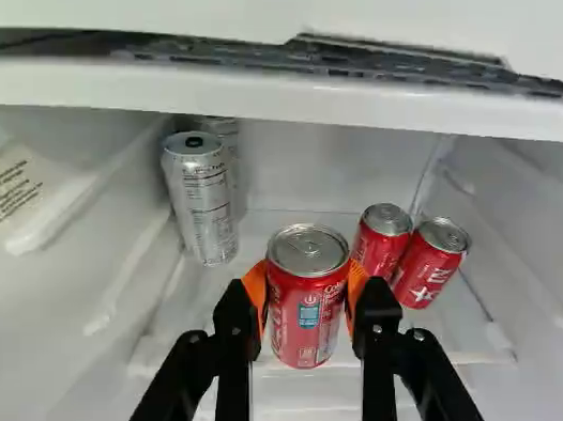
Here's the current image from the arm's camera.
1. For the silver can at (x=203, y=204) and the red soda can at (x=309, y=318), which is farther from the camera? Answer in a sentence.
When the silver can at (x=203, y=204) and the red soda can at (x=309, y=318) are compared by camera distance, the farther is the silver can.
2. For the log: distance between the silver can at (x=203, y=204) and the red soda can at (x=309, y=318)? Use millimeters. Answer in a sentence.
The red soda can at (x=309, y=318) lies at a distance from the silver can at (x=203, y=204) of about 181 mm.
